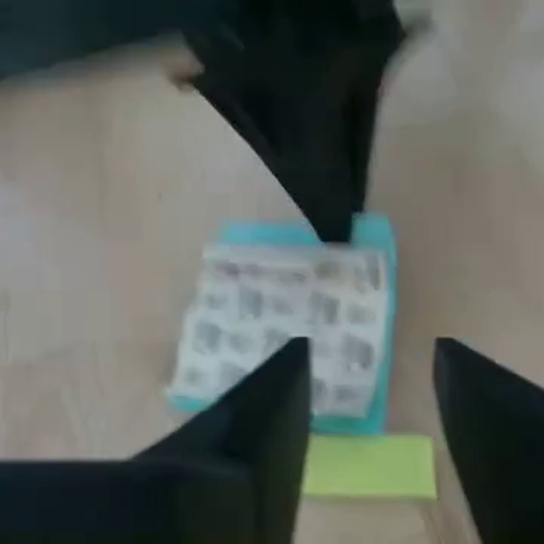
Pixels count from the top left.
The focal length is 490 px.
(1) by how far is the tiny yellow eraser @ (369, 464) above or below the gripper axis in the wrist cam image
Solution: 6.1 cm down
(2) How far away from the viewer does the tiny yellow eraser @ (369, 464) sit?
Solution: 16.6 cm
